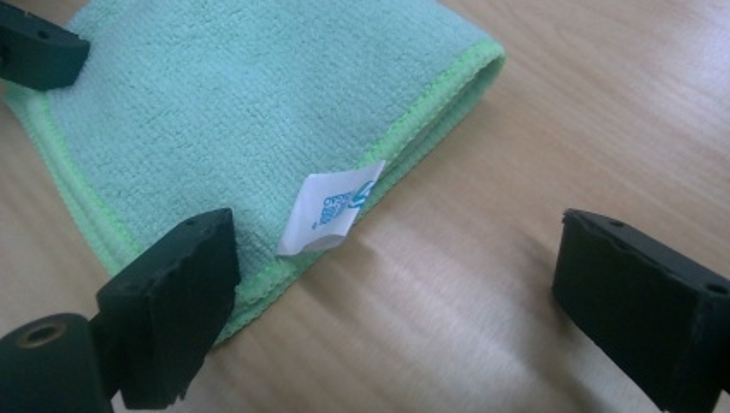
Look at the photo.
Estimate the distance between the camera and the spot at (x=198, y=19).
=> 10.8 centimeters.
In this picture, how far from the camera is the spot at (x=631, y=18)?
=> 14.4 centimeters.
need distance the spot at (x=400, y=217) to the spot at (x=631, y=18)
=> 12.5 centimeters.
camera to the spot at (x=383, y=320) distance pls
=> 9.7 centimeters.
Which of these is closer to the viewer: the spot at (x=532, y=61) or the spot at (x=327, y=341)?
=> The spot at (x=327, y=341).
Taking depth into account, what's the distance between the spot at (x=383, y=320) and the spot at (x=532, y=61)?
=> 10.7 centimeters.
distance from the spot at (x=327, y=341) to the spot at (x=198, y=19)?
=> 9.8 centimeters.
